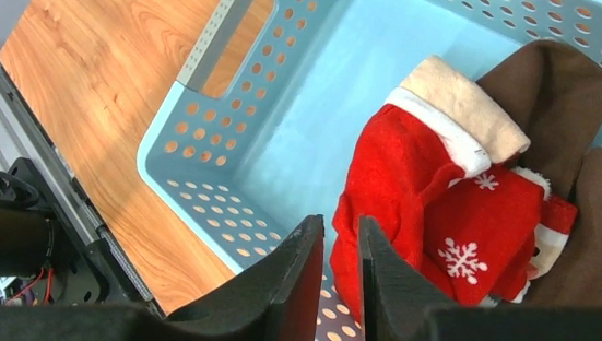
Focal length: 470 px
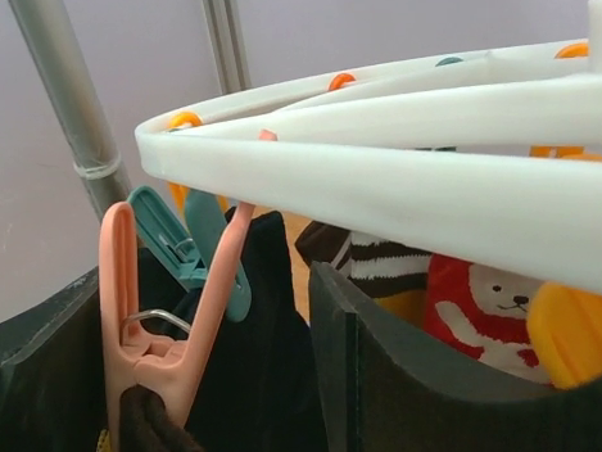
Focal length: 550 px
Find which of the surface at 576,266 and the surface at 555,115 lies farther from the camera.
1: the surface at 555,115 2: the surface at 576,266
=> 1
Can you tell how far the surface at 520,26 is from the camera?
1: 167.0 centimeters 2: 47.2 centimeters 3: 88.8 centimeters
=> 2
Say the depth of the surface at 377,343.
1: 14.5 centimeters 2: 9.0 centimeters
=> 2
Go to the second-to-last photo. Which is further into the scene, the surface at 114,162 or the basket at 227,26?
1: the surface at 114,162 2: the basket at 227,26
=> 1
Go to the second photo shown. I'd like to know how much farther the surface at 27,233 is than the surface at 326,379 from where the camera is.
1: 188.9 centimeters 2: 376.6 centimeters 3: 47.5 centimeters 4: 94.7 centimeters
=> 3
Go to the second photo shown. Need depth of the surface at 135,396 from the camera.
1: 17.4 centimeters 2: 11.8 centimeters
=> 2
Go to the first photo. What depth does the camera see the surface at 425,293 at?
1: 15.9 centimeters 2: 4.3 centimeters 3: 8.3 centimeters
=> 3
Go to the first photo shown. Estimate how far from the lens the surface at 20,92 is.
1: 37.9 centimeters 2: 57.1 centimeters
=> 2
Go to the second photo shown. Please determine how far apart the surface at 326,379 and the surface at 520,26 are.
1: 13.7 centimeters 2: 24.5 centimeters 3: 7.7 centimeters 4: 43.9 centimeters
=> 4
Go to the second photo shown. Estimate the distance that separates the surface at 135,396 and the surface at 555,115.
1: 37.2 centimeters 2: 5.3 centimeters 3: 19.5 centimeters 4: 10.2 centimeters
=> 4
